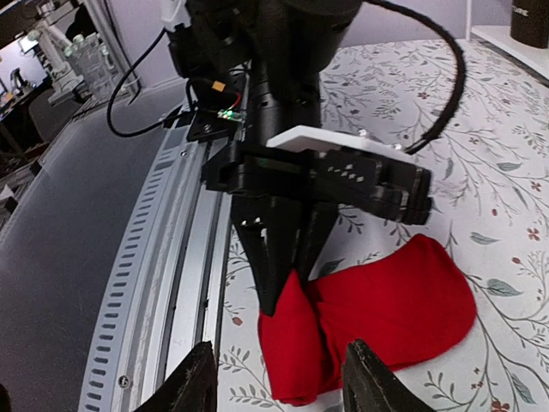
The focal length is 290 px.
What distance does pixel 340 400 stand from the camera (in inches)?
5.88

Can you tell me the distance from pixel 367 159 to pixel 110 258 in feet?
0.91

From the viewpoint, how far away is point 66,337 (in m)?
0.22

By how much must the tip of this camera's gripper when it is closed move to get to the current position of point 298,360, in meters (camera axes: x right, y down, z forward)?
(0.011, 0.034, 0.051)

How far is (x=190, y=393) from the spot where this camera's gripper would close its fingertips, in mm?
37

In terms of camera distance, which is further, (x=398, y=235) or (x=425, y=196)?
(x=398, y=235)

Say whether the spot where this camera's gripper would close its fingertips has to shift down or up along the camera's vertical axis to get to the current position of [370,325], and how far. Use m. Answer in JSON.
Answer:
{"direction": "down", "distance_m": 0.025}

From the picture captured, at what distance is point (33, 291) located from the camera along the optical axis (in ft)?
0.88

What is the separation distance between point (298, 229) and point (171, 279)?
130 millimetres

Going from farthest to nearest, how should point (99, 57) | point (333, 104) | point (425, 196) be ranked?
point (99, 57) > point (333, 104) > point (425, 196)

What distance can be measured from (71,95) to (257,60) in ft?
3.82

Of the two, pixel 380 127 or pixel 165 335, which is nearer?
pixel 165 335

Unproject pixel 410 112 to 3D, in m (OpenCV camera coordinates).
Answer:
(0.166, -0.114, 0.322)

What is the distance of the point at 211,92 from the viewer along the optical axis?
39.1 centimetres

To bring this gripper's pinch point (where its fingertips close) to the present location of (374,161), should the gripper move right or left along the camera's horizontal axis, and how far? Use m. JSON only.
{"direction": "right", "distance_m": 0.036}

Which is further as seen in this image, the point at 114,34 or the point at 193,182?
the point at 114,34

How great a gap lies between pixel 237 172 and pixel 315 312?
104mm

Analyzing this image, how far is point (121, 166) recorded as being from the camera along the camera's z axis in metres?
0.40

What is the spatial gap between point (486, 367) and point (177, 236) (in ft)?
0.92

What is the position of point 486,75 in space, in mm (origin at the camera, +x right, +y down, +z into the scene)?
(335, -204, 350)

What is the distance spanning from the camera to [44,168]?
1.681ft

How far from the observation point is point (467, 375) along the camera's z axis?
5.31 inches

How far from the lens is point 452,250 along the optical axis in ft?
0.64

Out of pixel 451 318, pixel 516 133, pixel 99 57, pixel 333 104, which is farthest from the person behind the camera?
pixel 99 57

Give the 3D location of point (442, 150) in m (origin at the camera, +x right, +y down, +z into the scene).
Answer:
(0.173, -0.056, 0.268)

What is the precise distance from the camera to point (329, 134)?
0.432 ft

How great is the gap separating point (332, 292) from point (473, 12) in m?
0.64
